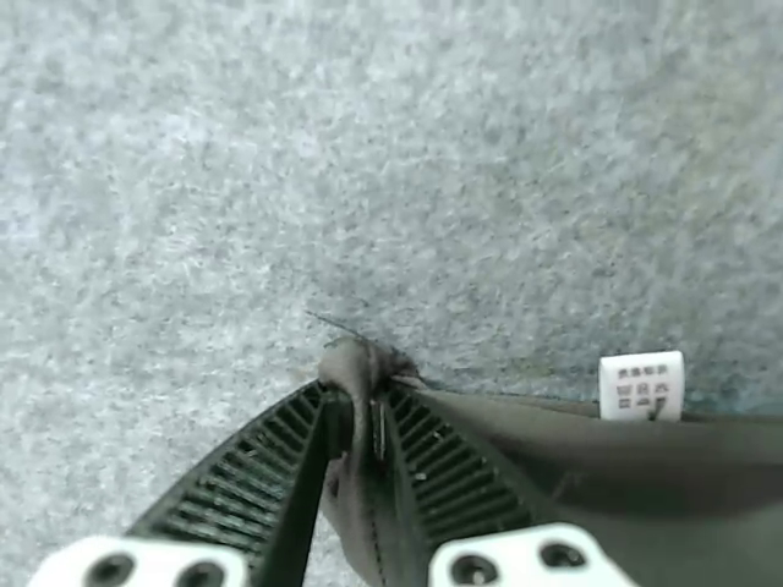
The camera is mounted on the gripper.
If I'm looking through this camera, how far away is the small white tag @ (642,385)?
About 11.3 cm
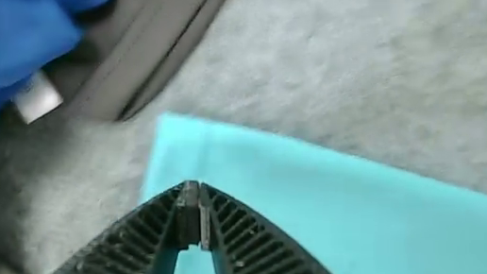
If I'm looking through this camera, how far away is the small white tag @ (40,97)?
About 15.1 cm
